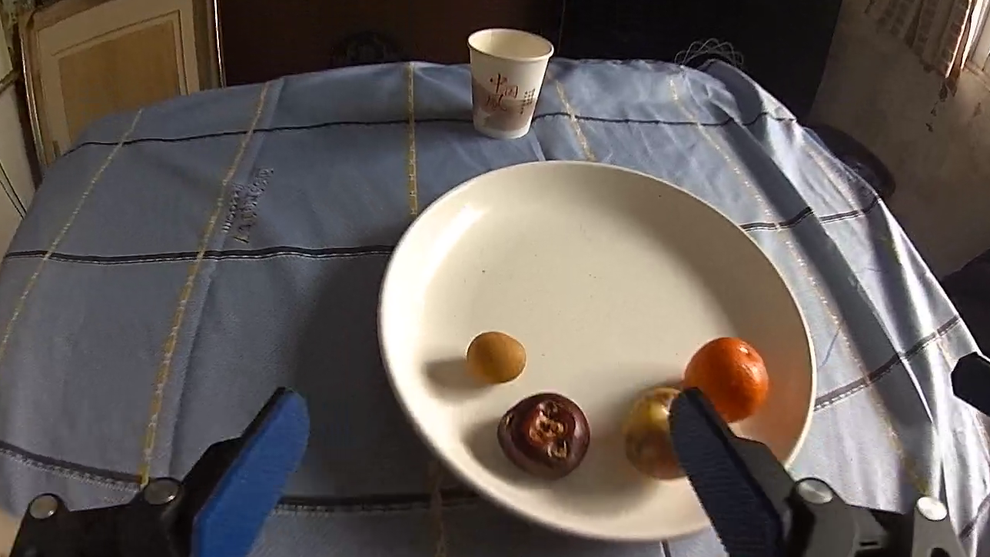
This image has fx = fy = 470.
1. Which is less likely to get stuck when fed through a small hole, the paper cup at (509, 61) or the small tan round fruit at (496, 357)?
the small tan round fruit
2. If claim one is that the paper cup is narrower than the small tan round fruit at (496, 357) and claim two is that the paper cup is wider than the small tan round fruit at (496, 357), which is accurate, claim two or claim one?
claim two
